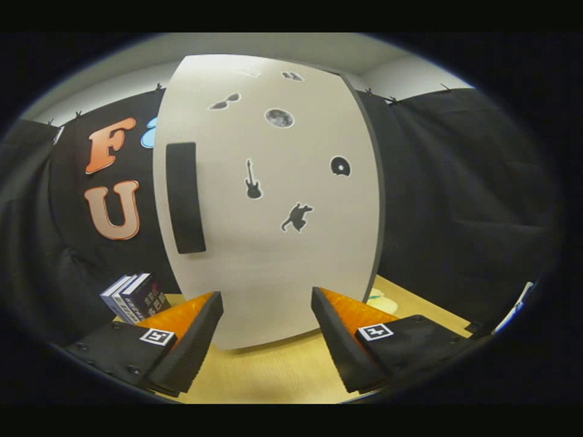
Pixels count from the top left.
| the white cabinet at (266, 200) / the surface at (382, 100) distance | 135 centimetres |
| the surface at (306, 113) or the surface at (172, 316) farther away | the surface at (306, 113) |
| the white cabinet at (266, 200) distance to camera | 27 centimetres |
| foreground pick, the surface at (306, 346) vs the surface at (111, 268) | the surface at (306, 346) |
| closer: the surface at (349, 198) or the surface at (382, 100) | the surface at (349, 198) |
